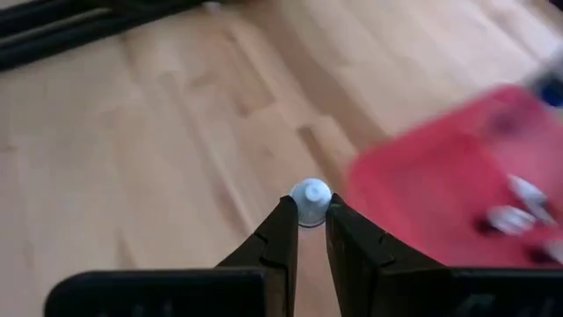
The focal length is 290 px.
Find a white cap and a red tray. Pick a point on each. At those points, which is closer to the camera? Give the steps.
White cap: at (311, 194), depth ≈ 10.1 cm
Red tray: at (428, 180), depth ≈ 28.4 cm
Depths: 10.1 < 28.4
Answer: white cap
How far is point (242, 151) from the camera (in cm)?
29.3
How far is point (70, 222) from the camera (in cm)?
26.1
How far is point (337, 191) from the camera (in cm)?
27.9
